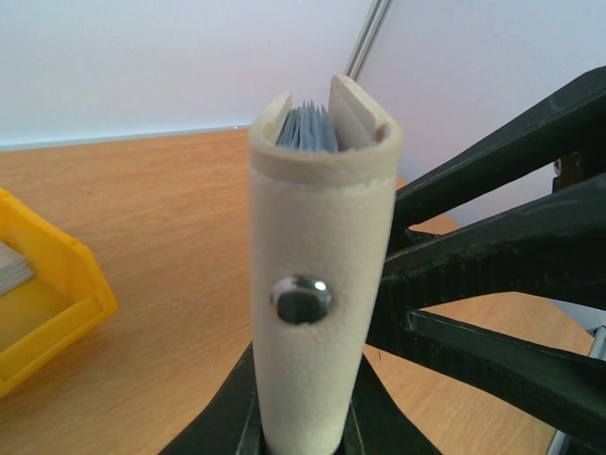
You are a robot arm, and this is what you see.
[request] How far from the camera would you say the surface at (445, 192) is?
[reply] Looks like 104 mm.
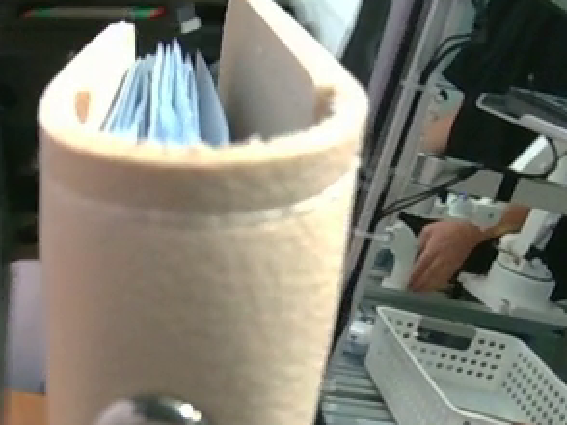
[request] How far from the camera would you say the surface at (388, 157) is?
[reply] Looks like 800 mm.
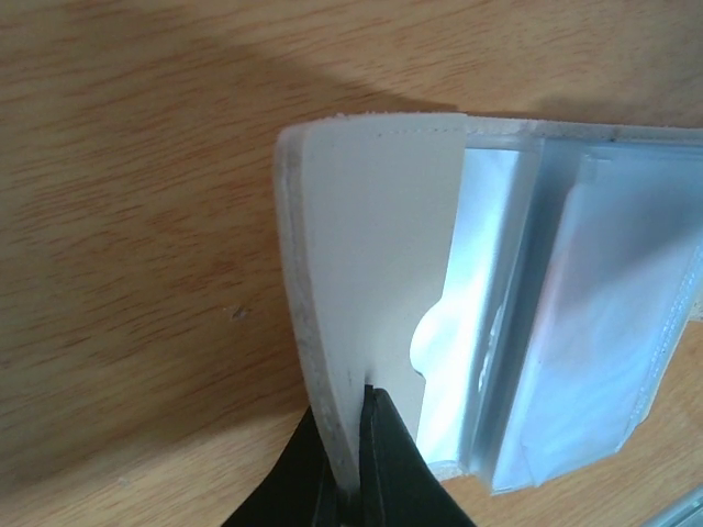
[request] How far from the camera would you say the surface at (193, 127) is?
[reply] Looks like 69 mm.
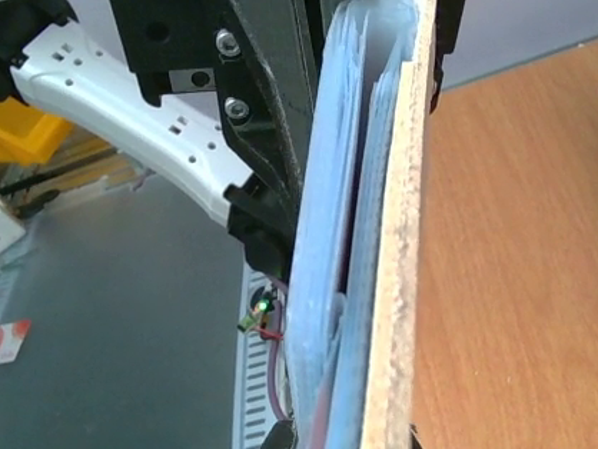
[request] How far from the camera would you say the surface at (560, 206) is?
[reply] Looks like 486 mm.
